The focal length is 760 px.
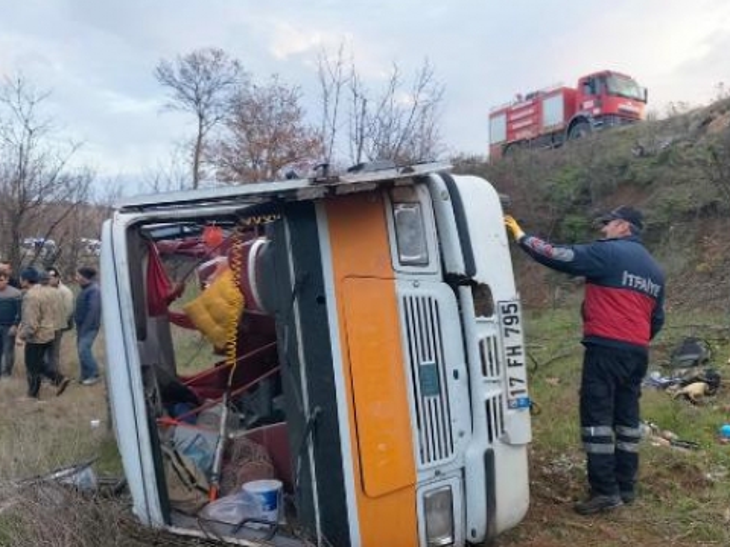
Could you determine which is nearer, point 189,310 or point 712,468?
point 189,310

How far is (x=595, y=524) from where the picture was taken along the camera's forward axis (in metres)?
3.99

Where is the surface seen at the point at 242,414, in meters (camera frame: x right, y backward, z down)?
(-0.70, -4.40, 0.81)

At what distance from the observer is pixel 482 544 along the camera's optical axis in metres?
3.65

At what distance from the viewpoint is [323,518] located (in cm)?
323

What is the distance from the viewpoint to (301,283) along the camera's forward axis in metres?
3.21

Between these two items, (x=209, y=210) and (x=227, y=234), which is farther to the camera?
(x=227, y=234)

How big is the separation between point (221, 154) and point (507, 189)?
361 inches

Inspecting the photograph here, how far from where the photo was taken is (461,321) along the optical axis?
3310 mm

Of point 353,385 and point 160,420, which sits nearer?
point 353,385

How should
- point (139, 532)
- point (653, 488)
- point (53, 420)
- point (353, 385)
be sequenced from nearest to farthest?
point (353, 385)
point (139, 532)
point (653, 488)
point (53, 420)

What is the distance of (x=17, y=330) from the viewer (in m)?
9.32

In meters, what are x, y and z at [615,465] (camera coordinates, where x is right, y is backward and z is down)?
(1.39, -4.24, 1.07)

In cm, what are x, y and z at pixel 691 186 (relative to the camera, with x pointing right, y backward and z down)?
(721, -1682, -193)

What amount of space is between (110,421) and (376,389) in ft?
12.1

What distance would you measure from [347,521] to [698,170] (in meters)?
15.6

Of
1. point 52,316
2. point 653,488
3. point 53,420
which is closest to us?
point 653,488

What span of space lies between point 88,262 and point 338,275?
16.3m

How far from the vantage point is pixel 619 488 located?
4.27 m

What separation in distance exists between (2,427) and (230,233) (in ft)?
12.7

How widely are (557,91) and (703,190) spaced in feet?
25.4

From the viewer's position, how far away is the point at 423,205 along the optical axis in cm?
333

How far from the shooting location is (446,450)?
328cm
